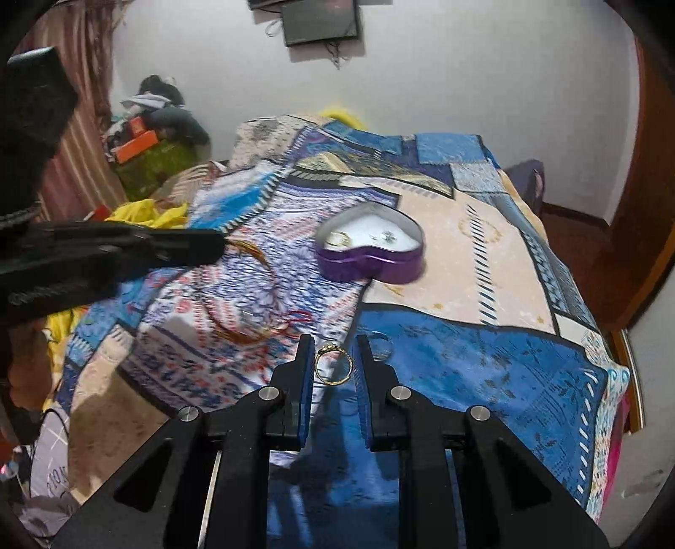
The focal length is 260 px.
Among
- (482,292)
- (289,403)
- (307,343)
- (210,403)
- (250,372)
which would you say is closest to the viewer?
(289,403)

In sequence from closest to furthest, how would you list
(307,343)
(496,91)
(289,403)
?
1. (289,403)
2. (307,343)
3. (496,91)

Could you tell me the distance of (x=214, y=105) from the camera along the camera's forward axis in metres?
1.32

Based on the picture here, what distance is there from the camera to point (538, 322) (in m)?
0.16

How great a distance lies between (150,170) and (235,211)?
143.4 cm

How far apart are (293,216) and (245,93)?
1494mm

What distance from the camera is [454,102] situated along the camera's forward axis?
3.414 ft

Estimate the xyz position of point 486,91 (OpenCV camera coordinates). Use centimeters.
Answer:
(84.2, -100.2, 92.6)

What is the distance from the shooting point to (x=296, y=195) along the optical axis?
0.35 m

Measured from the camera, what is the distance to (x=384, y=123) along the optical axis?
1.25 m

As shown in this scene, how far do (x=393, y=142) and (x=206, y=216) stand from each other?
0.67 m

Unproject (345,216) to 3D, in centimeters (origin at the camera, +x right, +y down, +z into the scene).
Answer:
(1.8, -6.7, 27.1)

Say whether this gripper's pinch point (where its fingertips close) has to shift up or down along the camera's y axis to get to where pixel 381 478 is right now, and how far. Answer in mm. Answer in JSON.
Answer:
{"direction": "down", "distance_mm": 68}

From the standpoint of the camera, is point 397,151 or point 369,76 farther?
point 369,76

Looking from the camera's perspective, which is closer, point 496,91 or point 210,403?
point 210,403

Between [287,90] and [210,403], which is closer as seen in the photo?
[210,403]

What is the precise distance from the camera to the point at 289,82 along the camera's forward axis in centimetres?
116.7

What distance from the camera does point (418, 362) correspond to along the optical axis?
0.16 meters

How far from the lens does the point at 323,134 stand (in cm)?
63.0

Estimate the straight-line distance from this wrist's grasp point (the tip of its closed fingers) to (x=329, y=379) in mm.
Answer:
42

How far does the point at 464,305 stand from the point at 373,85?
1.41 m

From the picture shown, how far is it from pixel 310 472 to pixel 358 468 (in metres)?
0.03

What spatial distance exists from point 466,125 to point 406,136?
28.44 inches

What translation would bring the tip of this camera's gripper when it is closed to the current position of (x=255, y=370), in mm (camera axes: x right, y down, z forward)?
(-52, 27, 40)

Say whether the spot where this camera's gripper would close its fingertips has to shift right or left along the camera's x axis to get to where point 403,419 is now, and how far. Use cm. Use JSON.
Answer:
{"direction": "right", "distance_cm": 2.2}

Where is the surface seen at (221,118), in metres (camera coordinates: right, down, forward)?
(-0.718, -1.071, 1.391)

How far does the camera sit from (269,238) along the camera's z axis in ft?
0.95
